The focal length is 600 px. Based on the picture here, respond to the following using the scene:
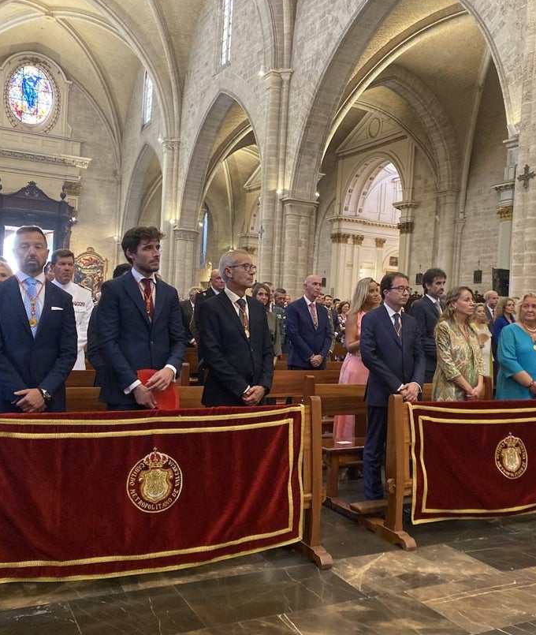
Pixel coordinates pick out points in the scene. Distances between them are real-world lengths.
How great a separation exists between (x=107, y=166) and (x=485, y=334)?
2340 cm

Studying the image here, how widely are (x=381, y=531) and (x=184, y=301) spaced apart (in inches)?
211

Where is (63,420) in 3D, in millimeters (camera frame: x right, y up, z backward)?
(-1005, -507, -2928)

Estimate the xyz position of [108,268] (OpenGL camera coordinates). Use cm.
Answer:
(-701, 214, -2623)

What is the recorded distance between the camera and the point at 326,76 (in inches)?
507

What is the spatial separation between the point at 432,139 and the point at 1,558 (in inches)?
715

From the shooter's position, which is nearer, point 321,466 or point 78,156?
point 321,466

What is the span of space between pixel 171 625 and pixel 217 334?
1.74m

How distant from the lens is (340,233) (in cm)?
2367

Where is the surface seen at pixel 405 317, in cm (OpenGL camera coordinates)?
(101, 0, -439)

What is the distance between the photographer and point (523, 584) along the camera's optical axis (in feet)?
10.7

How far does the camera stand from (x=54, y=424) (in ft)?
9.57

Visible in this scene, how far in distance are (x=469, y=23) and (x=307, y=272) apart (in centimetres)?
755

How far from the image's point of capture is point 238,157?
27.6m

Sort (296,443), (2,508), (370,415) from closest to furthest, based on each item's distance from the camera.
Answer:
1. (2,508)
2. (296,443)
3. (370,415)

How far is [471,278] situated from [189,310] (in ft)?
40.0

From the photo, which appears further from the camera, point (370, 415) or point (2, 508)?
point (370, 415)

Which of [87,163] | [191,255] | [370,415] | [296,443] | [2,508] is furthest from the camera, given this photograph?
[87,163]

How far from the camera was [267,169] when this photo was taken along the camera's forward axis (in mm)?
14471

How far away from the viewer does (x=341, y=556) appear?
3582 mm

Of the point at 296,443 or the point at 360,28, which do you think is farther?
the point at 360,28

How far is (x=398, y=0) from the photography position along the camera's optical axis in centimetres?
1151

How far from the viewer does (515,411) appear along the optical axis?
4.12 meters
